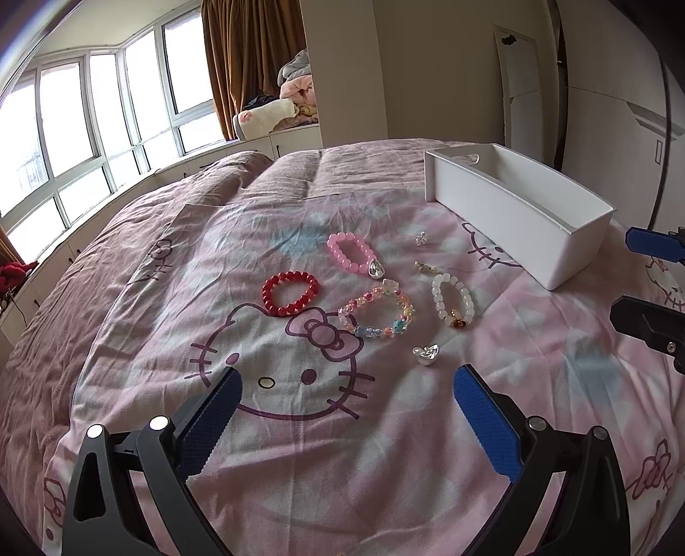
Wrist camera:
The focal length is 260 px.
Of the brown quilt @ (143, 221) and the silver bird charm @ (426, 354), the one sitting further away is the brown quilt.
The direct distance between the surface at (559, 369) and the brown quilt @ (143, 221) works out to 104.7 cm.
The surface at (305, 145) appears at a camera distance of 157.9 cm.
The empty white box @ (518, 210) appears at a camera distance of 26.1 cm.
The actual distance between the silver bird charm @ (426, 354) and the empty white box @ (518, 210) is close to 21.3 cm.
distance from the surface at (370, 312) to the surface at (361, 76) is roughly 142.8 cm
